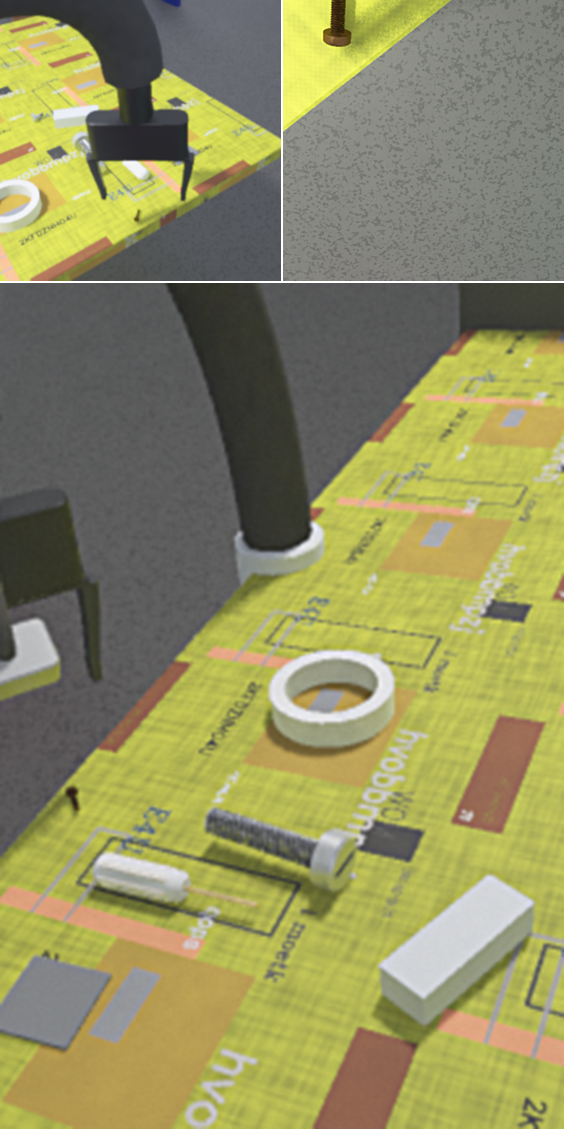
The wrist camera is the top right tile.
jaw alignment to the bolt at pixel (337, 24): 16 millimetres left; 29 millimetres up.
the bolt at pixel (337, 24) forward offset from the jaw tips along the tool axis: 74 millimetres.
